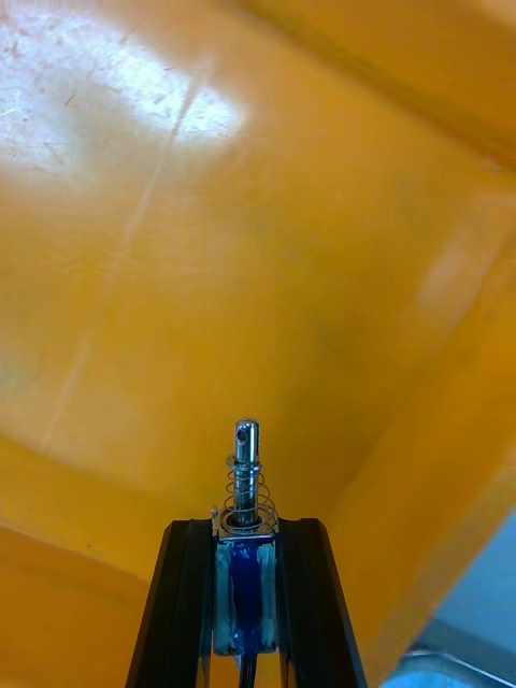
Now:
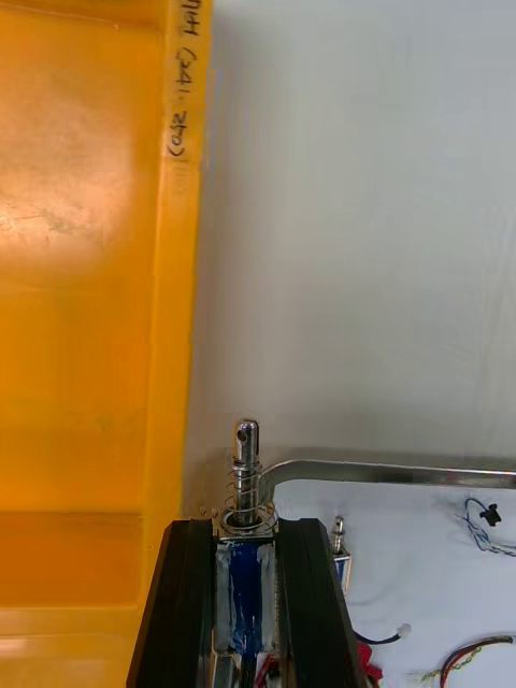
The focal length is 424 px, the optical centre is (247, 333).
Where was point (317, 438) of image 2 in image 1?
[456, 617]
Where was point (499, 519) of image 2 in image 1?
out of view
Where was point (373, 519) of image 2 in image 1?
out of view
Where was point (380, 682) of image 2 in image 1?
out of view
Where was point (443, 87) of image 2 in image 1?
out of view
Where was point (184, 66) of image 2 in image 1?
out of view
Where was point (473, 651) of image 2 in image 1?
out of view
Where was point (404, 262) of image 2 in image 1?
out of view
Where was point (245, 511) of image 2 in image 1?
moved
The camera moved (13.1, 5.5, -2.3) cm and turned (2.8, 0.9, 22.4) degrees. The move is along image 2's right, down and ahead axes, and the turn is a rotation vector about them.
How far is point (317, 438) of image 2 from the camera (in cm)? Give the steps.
Match in image 1: (456, 617)
Lens distortion: small
Without the rotation = (456, 617) rotated by (-2.8, -0.9, -22.4) degrees = (552, 541)
Disparity in x = 552 - 317 = 235 px
Pixels from centre = 552 - 247 = 305 px
Depth = (focal length * move right - pixels from centre * move ahead) / disparity = (424 * 13.1 - 305 * (-2.3)) / 235 = (5554.4 - (-701.5)) / 235 = 6255.9 / 235 = 26.6 cm
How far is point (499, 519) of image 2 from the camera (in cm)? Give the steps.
Match in image 1: out of view, so can't triangulate
Depth ≈ 26.9 cm
